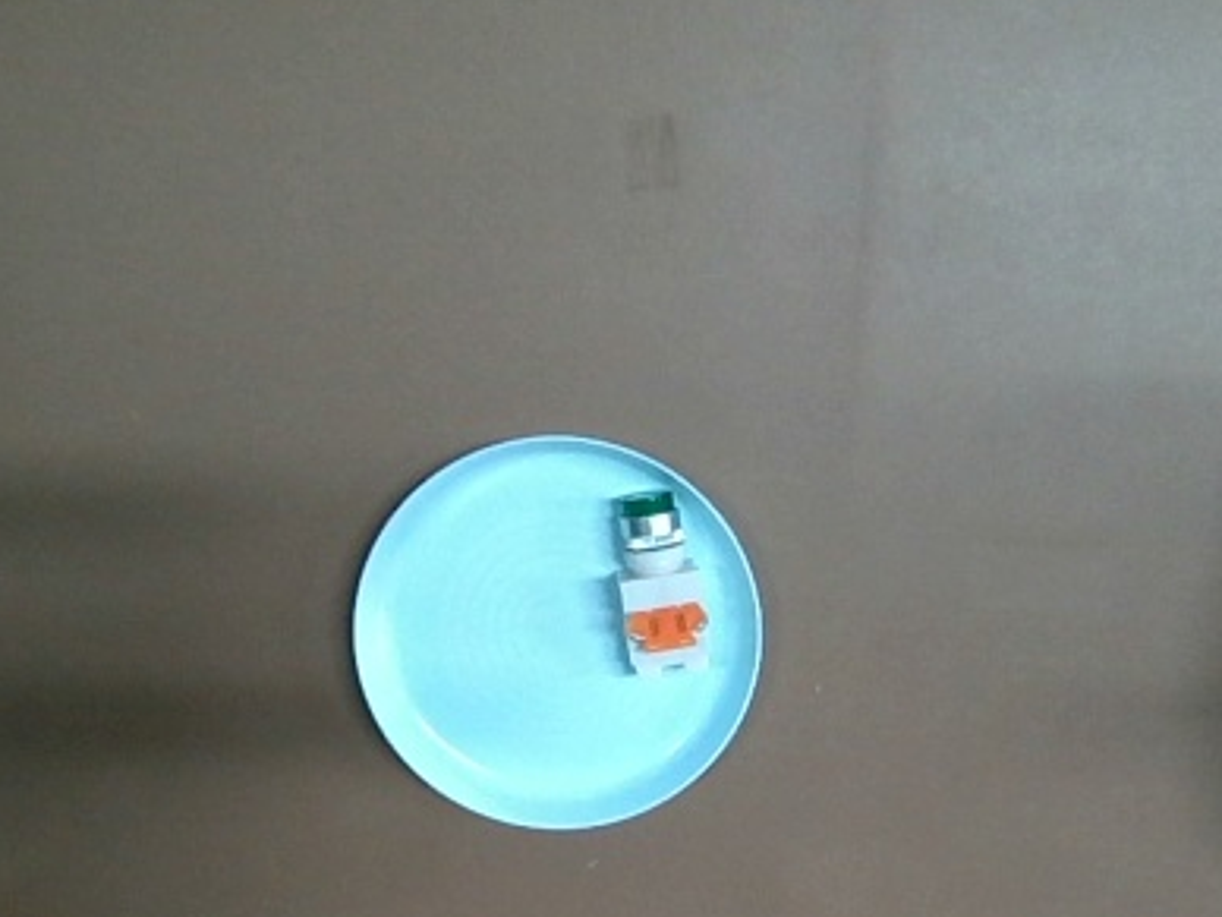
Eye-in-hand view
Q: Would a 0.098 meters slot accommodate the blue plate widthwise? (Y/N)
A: N.
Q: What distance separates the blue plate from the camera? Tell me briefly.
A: The blue plate sits 0.571 meters from the camera.
